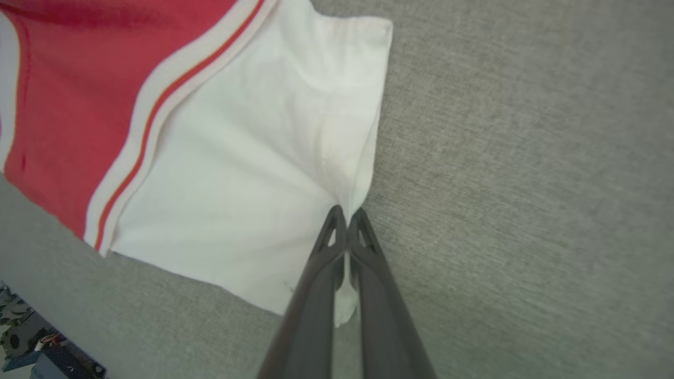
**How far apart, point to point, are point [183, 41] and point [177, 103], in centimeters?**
2.8 cm.

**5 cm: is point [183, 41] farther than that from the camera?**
Yes.

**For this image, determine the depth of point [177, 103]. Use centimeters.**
11.7 cm.

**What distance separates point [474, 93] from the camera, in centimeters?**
10.0 cm.

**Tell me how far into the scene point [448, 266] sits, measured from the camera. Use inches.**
4.0 in.

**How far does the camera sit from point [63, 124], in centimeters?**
13.0 cm.

